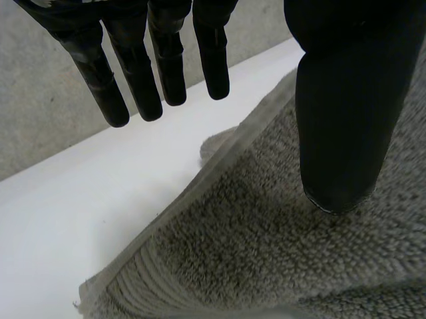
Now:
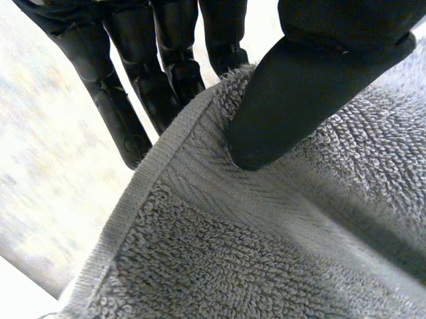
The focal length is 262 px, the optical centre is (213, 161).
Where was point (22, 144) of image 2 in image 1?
out of view
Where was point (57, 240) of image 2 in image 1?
out of view
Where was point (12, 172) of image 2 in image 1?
out of view
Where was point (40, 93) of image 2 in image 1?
out of view
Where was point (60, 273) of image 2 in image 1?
out of view
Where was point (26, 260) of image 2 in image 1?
out of view
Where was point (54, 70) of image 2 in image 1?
out of view
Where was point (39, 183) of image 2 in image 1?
out of view
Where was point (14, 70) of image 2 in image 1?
out of view
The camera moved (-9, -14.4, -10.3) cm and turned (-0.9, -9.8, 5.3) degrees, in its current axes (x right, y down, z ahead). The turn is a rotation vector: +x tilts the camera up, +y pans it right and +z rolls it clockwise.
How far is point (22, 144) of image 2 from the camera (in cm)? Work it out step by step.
Match in image 1: out of view, so can't triangulate
Estimated depth: about 53.6 cm
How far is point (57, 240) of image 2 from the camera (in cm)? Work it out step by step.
Match in image 1: out of view, so can't triangulate
Estimated depth: about 61.2 cm
